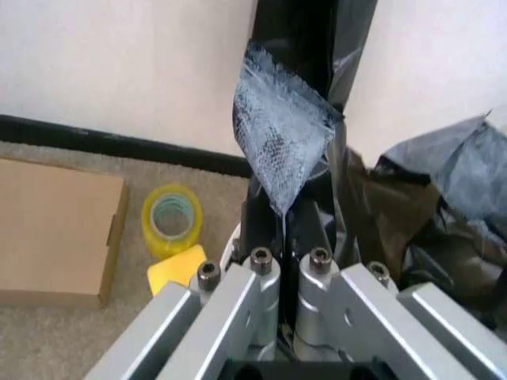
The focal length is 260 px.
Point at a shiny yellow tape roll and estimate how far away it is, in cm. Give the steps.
Pixel: (169, 197)
Endpoints: (142, 230), (200, 207)
Apparent size = sqrt((200 - 142)**2 + (230 - 207)**2) = 62 px
True size ~ 11.9 cm
Distance = focal length * true size / apparent size = 260 * 11.9 / 62 = 49.9 cm
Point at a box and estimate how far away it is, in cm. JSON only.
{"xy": [62, 218], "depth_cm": 44.3}
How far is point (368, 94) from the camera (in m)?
0.514
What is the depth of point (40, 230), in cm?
42.6
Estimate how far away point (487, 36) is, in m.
0.450
